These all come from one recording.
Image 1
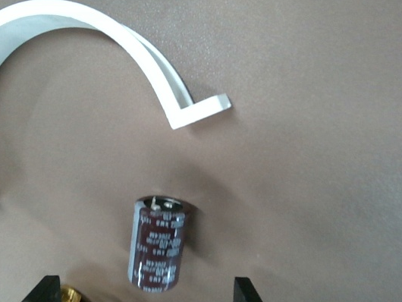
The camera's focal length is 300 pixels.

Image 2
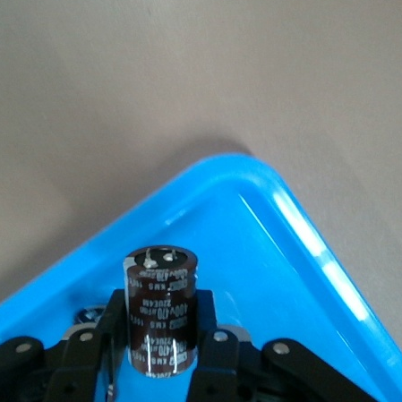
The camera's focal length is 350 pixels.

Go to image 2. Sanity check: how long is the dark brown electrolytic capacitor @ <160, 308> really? 52 mm
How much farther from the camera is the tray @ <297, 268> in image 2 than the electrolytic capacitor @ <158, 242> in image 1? 73 mm
